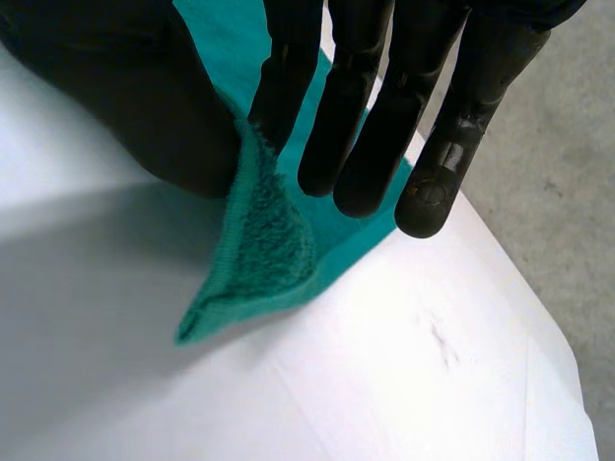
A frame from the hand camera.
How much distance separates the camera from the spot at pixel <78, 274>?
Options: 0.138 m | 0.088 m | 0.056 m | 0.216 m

0.138 m

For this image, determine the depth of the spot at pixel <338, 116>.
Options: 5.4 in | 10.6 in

5.4 in

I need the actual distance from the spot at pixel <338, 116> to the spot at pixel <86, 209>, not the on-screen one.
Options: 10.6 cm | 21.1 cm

10.6 cm

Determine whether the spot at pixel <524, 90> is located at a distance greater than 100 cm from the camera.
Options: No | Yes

No

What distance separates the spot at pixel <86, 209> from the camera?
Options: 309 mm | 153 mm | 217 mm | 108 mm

153 mm

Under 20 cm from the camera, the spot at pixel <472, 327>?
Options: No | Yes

No

